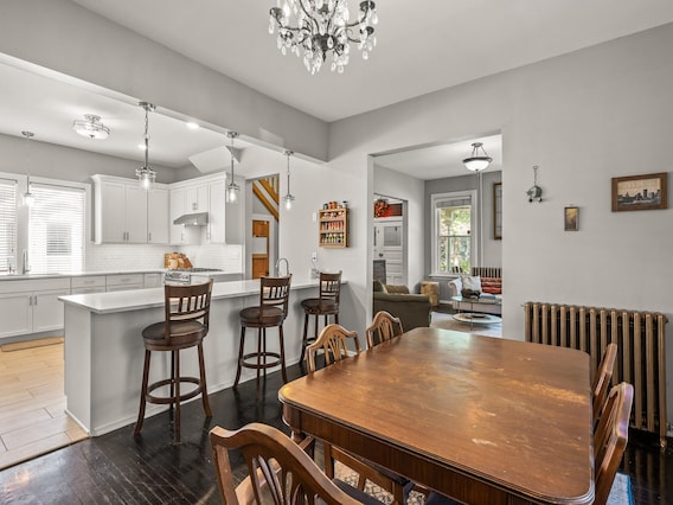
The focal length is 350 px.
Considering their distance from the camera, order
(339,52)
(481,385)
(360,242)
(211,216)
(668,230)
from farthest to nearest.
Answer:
1. (211,216)
2. (360,242)
3. (668,230)
4. (339,52)
5. (481,385)

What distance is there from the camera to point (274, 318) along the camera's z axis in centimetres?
314

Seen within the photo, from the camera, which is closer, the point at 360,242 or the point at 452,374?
the point at 452,374

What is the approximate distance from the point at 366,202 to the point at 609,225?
228cm

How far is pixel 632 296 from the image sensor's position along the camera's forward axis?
2.63 m

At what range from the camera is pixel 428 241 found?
8.32 meters

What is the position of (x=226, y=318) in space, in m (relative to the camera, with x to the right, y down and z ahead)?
(-1.05, 0.63, 3.28)

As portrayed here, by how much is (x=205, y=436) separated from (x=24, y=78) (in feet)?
12.1

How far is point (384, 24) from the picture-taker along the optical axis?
2.50 m

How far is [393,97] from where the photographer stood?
3702 millimetres

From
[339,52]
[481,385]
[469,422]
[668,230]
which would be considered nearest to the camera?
[469,422]

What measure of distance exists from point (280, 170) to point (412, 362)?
12.8 feet

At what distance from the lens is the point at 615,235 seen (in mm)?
2686

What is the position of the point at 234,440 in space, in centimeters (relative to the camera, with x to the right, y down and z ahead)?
(-23, 43, 78)

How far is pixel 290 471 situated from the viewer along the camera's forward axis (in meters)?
0.72

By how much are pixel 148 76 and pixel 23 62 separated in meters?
0.76

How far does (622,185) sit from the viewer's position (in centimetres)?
264

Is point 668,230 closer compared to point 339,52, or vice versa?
point 339,52

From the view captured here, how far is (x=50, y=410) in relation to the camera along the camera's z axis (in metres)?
2.76

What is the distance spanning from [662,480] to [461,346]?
1420 mm

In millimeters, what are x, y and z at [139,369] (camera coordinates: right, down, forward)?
(-1530, 905, 2659)

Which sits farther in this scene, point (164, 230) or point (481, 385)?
point (164, 230)

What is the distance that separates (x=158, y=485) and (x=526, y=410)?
1977 millimetres
